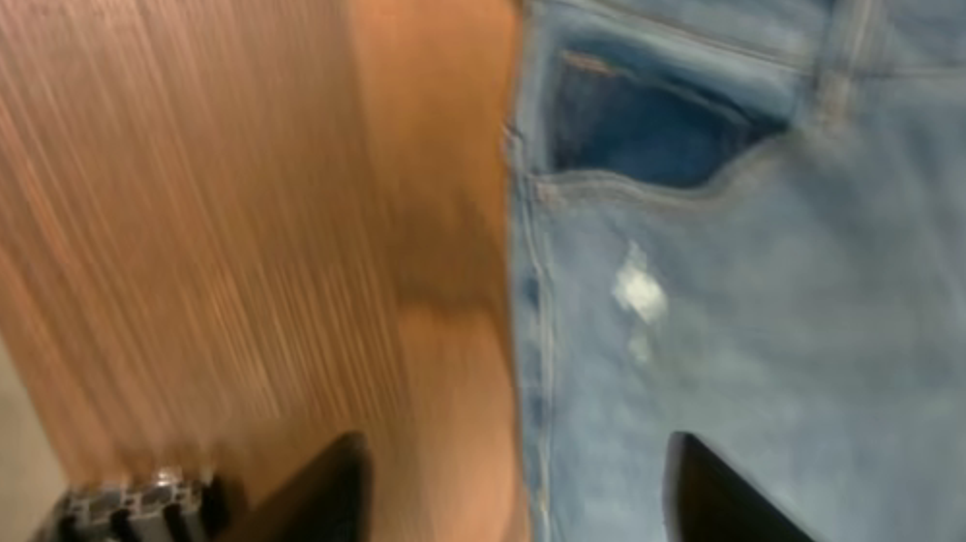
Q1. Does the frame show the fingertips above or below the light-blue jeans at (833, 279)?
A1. below

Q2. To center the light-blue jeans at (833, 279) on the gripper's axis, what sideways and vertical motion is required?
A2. right by 121 millimeters and down by 49 millimeters

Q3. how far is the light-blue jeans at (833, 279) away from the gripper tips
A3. 193 millimeters

